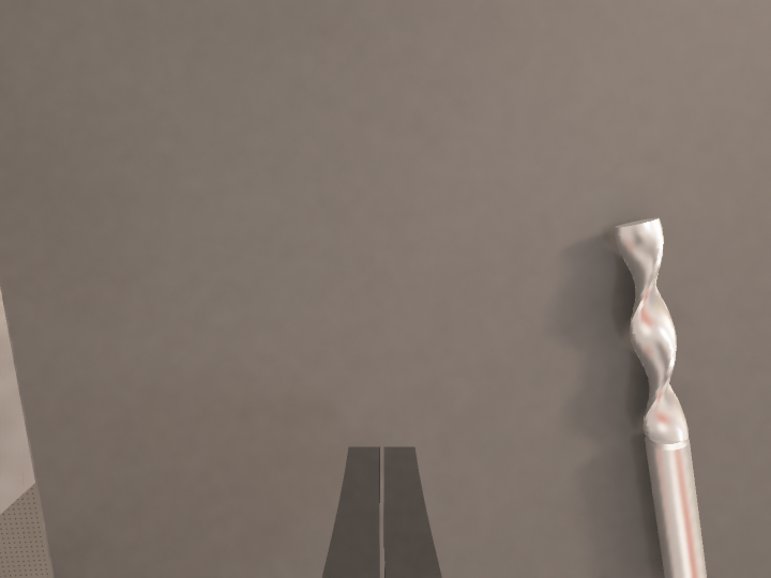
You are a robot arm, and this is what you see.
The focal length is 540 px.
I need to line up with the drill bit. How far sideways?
8.0 cm to the right
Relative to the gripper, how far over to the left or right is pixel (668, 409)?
8.3 cm to the right
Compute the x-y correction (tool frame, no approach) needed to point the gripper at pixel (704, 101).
8.8 cm to the right / 7.8 cm up
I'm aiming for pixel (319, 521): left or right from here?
left
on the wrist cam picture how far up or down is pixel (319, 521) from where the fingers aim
4.8 cm down
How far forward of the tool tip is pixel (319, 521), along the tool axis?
~4.4 cm
